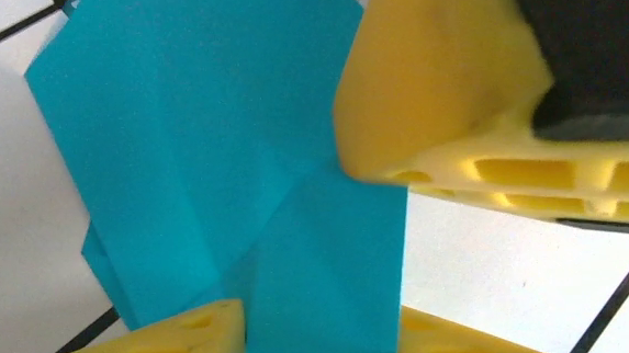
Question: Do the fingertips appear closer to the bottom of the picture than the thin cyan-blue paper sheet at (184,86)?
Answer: yes

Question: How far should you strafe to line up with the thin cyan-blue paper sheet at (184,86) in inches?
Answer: left 1.4 inches

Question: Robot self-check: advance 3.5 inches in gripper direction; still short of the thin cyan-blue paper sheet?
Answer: no

